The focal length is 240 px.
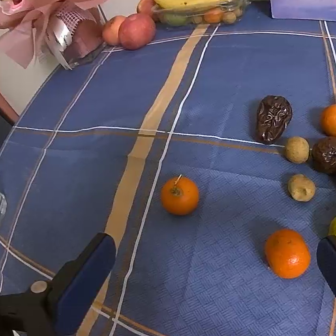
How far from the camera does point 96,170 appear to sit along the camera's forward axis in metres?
0.301

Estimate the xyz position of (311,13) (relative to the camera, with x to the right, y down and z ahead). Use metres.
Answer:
(0.240, -0.279, 0.309)

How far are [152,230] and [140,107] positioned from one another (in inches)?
6.94

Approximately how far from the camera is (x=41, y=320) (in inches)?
2.14

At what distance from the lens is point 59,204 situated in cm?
29.9

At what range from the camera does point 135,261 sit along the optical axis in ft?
0.732

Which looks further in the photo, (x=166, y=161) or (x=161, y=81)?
(x=161, y=81)

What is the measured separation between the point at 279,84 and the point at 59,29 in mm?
400

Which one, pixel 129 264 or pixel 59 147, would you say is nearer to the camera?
pixel 129 264

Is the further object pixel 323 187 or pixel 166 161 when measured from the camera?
pixel 166 161

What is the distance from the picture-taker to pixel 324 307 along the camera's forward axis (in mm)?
138

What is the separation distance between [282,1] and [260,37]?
100 mm

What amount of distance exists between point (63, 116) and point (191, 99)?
0.805 ft

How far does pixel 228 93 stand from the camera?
0.286 metres

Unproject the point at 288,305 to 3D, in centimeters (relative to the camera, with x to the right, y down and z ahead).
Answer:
(9.0, 11.2, 15.3)

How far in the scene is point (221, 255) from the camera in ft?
0.645

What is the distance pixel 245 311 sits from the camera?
0.540ft

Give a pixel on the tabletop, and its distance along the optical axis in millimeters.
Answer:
(230, 64), 314 millimeters
